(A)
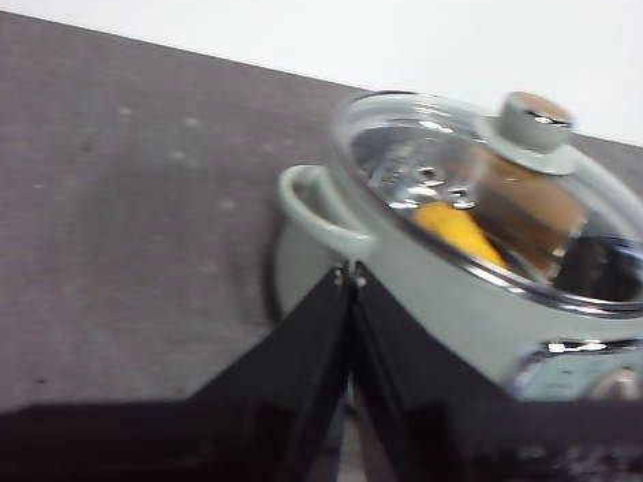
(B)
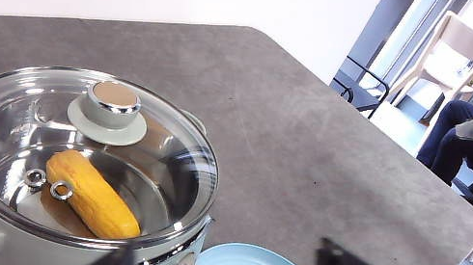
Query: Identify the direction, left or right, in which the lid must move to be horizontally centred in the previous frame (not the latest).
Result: left
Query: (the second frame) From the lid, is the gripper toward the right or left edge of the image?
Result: right
